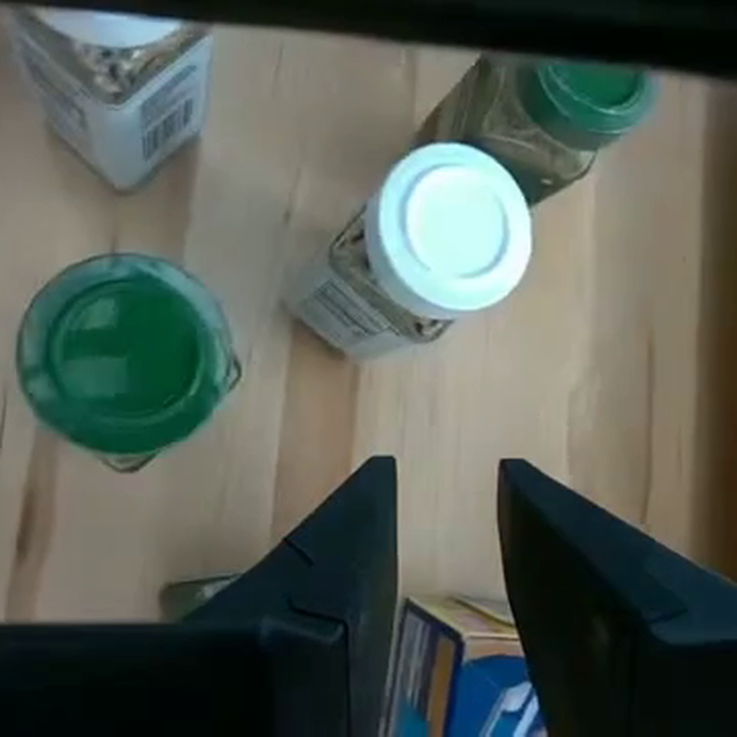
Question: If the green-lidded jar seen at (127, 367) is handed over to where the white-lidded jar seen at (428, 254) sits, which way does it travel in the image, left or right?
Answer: right

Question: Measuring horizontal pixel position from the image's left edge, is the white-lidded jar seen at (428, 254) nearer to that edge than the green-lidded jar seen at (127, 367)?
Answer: no

